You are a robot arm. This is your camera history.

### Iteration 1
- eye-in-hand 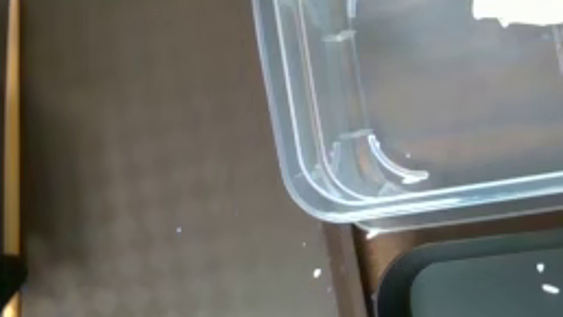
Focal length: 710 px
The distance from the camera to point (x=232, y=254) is 0.336 metres.
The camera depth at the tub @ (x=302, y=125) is 0.233 metres.
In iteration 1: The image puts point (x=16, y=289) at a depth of 0.357 metres.

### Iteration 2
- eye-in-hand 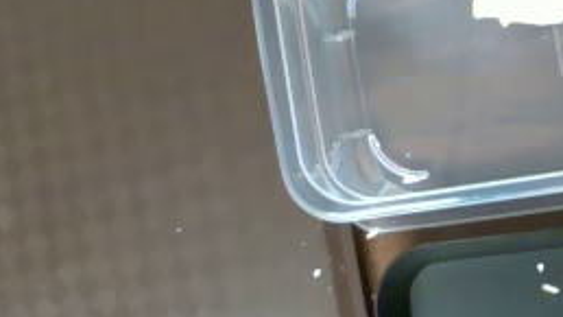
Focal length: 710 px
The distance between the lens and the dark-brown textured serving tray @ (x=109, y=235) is 0.355 metres.

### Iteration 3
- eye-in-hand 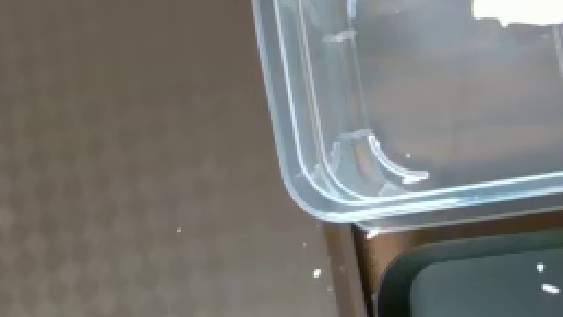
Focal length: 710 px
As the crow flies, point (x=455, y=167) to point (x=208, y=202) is 0.116 metres.
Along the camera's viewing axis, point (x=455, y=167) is 0.311 metres out.

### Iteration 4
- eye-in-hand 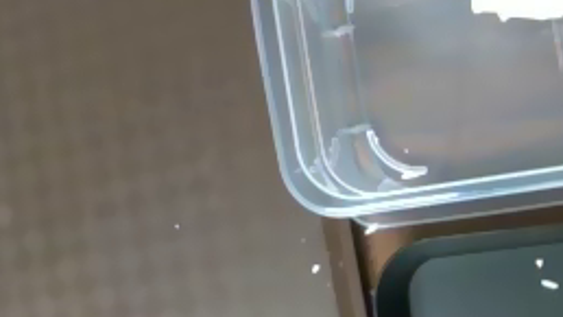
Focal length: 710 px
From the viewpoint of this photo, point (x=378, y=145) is 0.319 metres away.
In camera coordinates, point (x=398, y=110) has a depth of 0.318 metres.
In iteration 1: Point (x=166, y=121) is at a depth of 0.352 metres.

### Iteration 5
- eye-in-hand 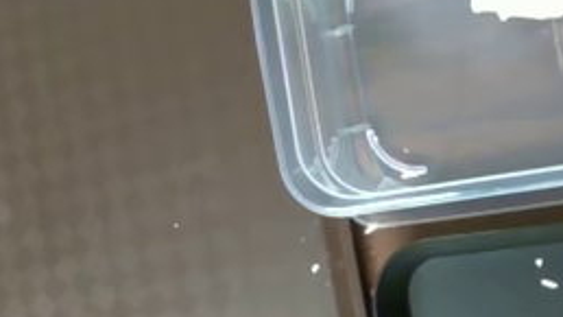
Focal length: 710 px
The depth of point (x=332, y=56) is 0.318 metres.
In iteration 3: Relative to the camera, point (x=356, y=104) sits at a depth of 0.323 metres.
